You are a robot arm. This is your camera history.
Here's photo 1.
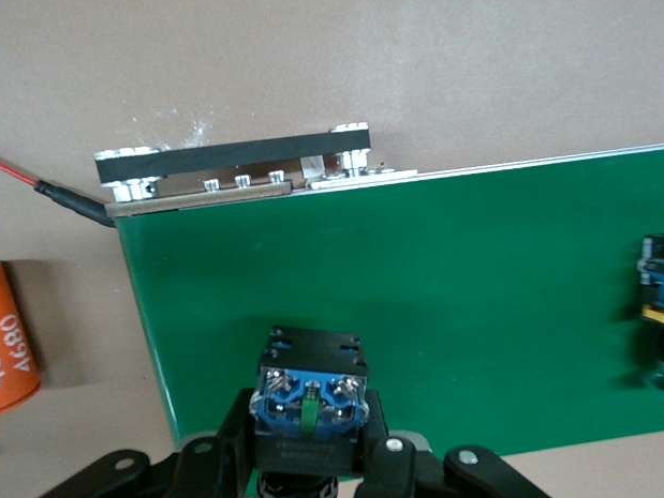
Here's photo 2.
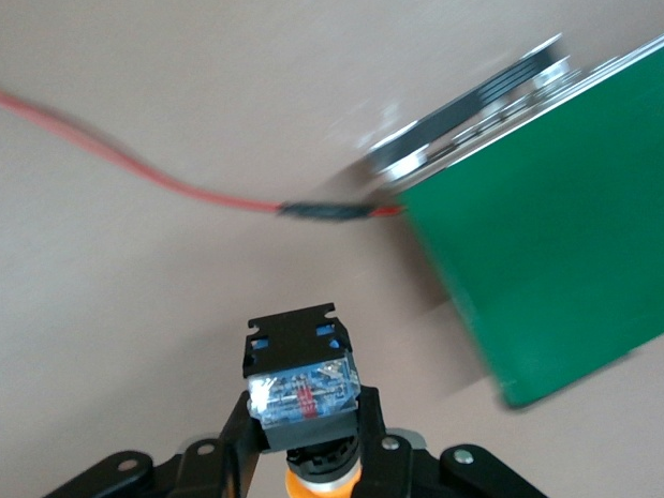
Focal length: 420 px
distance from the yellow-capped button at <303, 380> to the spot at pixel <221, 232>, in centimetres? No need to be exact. 16
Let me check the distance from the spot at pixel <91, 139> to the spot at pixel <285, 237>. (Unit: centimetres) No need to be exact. 13
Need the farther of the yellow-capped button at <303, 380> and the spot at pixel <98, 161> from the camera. spot at pixel <98, 161>
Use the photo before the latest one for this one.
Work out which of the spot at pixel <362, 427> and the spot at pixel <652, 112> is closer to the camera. spot at pixel <362, 427>
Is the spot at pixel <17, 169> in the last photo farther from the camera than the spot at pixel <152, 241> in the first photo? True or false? True.
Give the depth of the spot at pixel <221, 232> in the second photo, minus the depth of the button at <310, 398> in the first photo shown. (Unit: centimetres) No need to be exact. 14
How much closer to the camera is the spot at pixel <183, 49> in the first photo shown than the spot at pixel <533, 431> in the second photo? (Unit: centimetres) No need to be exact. 10
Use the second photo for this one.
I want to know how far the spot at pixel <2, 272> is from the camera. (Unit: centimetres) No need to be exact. 27
